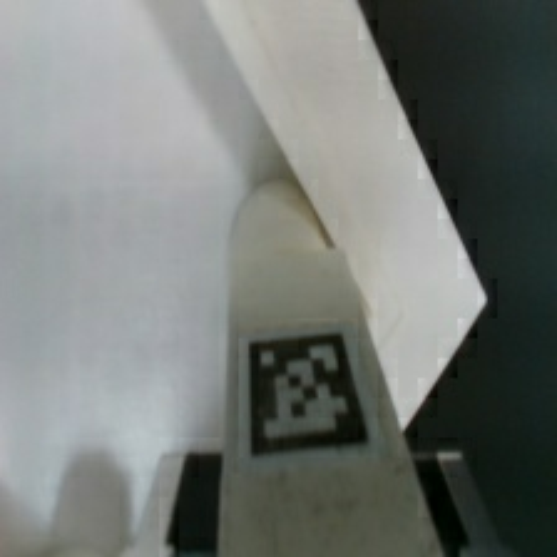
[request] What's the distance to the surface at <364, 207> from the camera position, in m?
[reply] about 0.112m
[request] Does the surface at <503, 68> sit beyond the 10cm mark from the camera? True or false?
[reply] true
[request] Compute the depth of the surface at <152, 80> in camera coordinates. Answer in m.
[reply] about 0.122m
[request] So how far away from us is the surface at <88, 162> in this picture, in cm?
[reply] about 12.5cm
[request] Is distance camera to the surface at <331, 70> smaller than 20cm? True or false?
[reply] true
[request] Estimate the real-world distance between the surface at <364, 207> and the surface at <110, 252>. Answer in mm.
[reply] about 84mm
